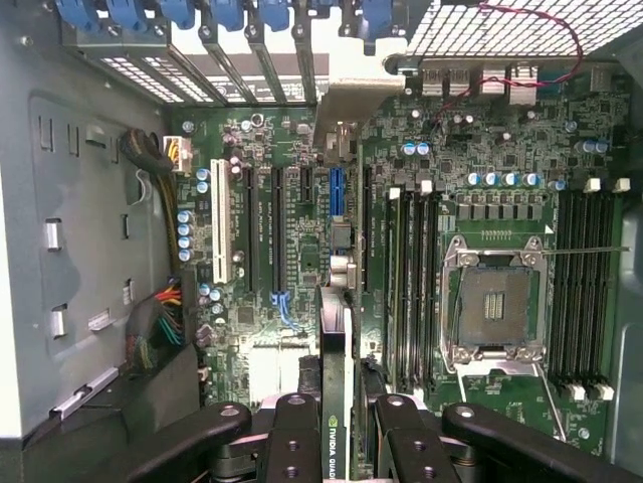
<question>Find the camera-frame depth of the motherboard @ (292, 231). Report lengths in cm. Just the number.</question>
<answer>28.7</answer>
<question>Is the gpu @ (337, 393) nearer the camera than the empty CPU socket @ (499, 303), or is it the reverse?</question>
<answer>gpu</answer>
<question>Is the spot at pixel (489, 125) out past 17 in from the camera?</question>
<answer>no</answer>
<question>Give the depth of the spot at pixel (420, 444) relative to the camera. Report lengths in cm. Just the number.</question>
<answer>8.4</answer>
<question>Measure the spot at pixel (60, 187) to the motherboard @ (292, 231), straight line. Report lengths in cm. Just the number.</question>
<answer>14.9</answer>
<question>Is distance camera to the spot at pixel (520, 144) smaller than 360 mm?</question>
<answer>yes</answer>
